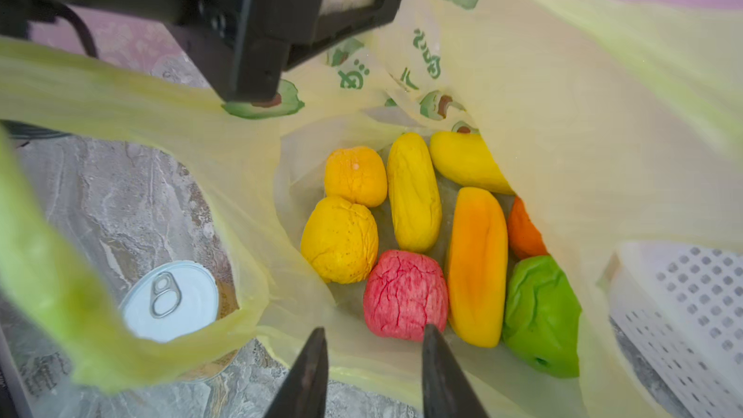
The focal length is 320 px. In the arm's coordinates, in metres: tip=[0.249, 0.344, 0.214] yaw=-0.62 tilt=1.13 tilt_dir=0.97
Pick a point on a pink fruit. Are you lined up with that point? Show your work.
Pink fruit: at (405, 295)
Spot straight below the gripper: (381, 393)
Offset right in the image ≈ 0.021 m
Offset up in the image ≈ 0.050 m
Image right, in the arm's axes = (cos(yaw), sin(yaw)) = (cos(-0.62), sin(-0.62)) = (0.814, -0.581)
Image up, in the arm's axes = (-sin(yaw), cos(yaw)) = (0.581, 0.814)
Move = offset right * image right + offset up * image up = 0.021 * (0.814, -0.581) + 0.050 * (0.581, 0.814) = (0.046, 0.028) m
New position = tip + move = (0.249, 0.344) + (0.046, 0.028) = (0.295, 0.372) m
Distance to move = sqrt(0.046^2 + 0.028^2) = 0.054 m
Lined up (within 0.02 m)? 0.054 >= 0.02, so no
